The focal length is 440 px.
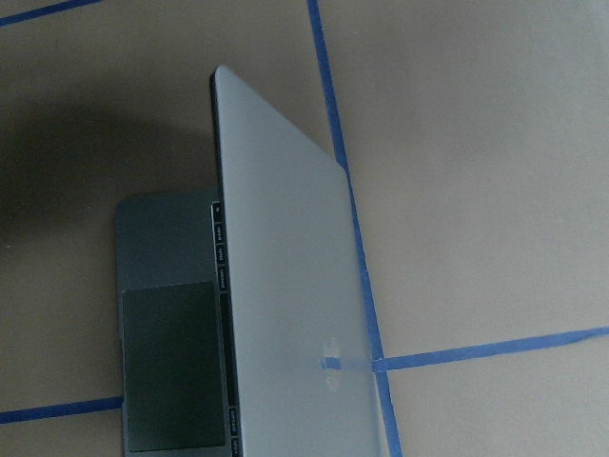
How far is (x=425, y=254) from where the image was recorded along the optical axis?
0.376 meters

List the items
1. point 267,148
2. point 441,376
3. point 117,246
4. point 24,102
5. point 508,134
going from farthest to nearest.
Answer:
point 24,102 → point 117,246 → point 508,134 → point 441,376 → point 267,148

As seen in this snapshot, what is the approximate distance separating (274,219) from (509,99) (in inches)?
10.81

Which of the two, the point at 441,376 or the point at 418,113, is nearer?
the point at 441,376

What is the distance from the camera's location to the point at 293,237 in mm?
247

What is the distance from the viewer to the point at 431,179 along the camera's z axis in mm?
385

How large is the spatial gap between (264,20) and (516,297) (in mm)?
340

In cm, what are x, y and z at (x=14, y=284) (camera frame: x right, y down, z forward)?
(-27.5, 5.0, 41.7)

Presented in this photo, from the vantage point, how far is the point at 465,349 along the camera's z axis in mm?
360

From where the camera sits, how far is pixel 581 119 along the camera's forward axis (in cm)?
37.7

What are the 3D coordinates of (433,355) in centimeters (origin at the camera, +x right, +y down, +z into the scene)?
(10.5, 10.2, 36.2)

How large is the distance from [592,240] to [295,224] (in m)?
0.264

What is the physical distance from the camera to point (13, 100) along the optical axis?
0.448 meters

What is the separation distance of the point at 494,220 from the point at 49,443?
0.434m

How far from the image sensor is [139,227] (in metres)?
0.407

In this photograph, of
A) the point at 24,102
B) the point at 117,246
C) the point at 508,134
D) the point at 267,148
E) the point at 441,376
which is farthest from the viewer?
the point at 24,102

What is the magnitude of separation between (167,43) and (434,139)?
0.898ft

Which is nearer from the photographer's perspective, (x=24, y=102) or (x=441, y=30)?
(x=441, y=30)

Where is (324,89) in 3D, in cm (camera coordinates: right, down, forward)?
(1.8, -13.0, 40.9)

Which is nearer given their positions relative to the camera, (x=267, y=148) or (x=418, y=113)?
(x=267, y=148)

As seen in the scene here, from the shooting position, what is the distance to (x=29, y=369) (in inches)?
15.85

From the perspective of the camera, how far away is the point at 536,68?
1.274 ft

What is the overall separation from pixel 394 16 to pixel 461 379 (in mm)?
327
